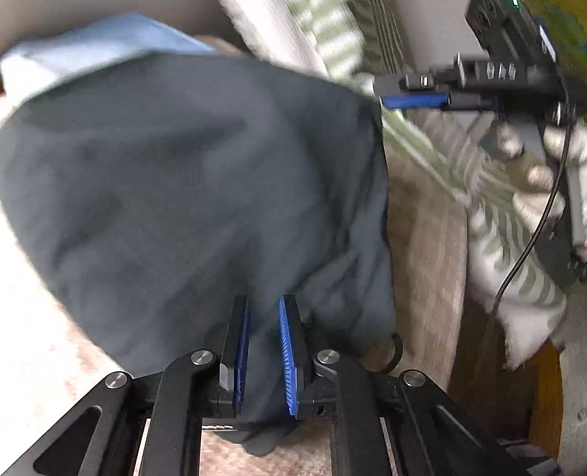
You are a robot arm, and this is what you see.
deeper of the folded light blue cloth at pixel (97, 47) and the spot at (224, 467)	The folded light blue cloth at pixel (97, 47).
